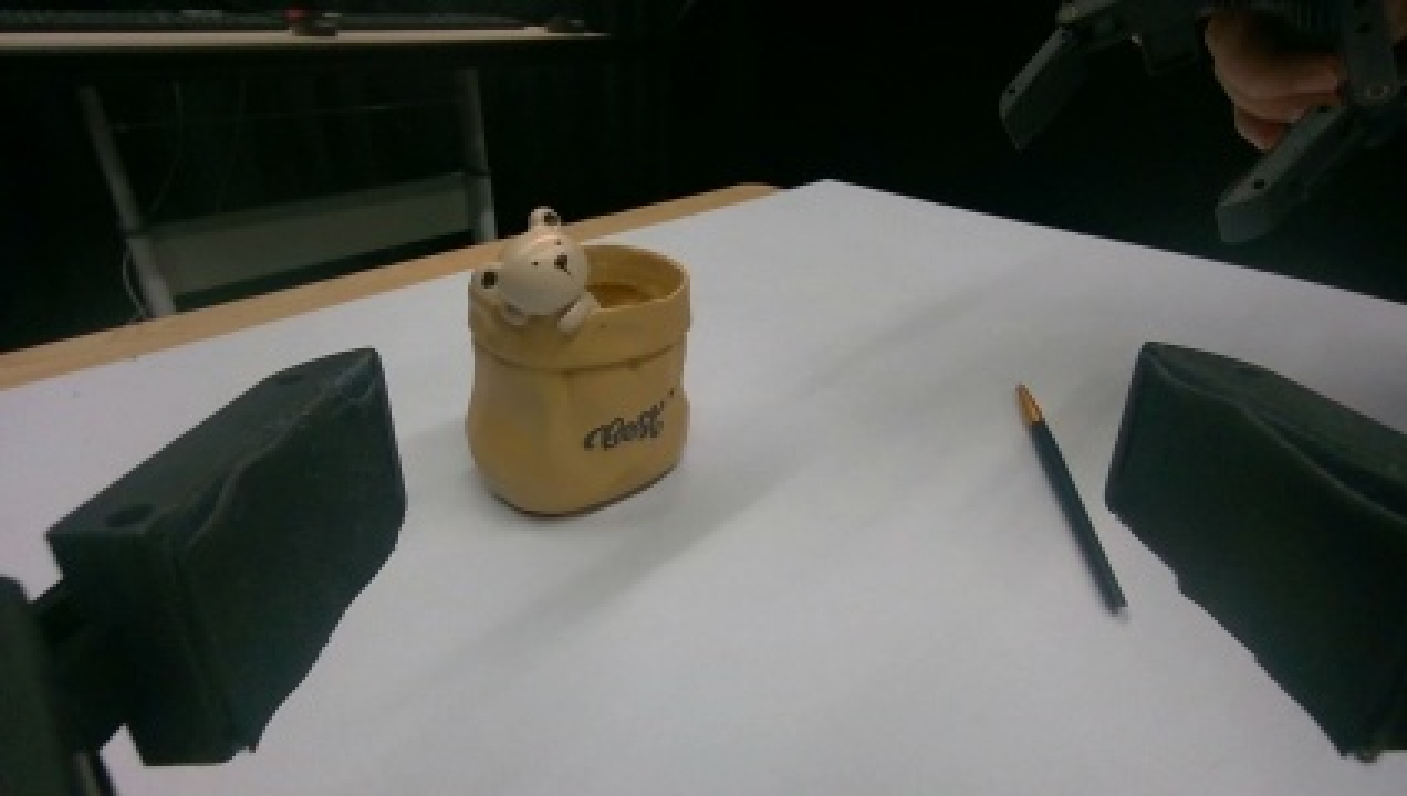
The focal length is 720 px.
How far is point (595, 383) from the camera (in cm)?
23.7
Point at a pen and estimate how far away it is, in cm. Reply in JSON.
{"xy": [1043, 439], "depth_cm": 30.8}
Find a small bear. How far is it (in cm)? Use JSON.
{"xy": [539, 273], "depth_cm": 20.8}
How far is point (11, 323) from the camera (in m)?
1.426
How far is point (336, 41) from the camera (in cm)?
113.7
